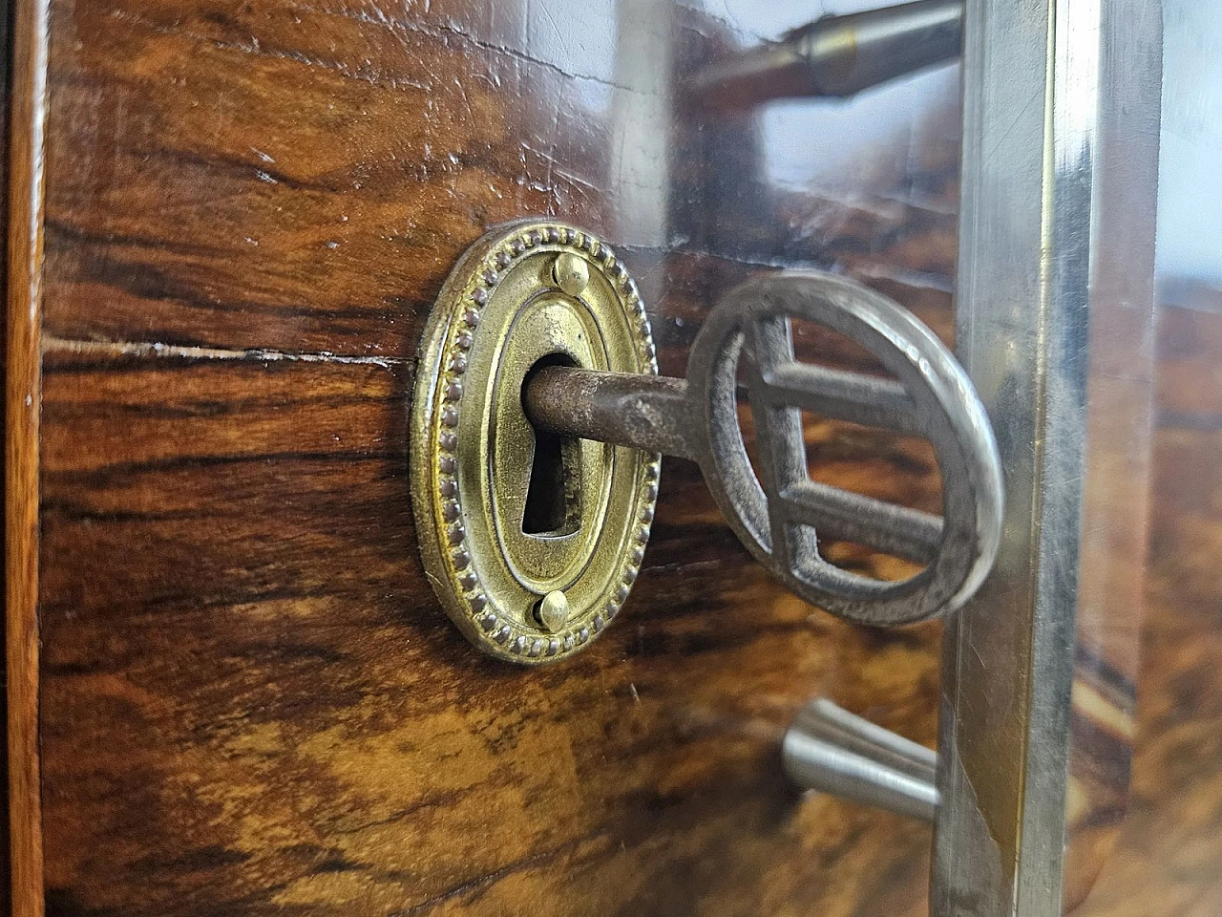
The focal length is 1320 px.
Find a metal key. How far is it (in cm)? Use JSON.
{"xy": [781, 448], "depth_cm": 11.9}
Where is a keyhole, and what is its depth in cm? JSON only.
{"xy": [551, 476], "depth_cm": 15.0}
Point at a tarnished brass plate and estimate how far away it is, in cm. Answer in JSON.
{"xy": [500, 448], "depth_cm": 14.0}
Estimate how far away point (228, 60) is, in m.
0.12
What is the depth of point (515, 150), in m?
0.14
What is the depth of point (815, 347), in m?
0.17
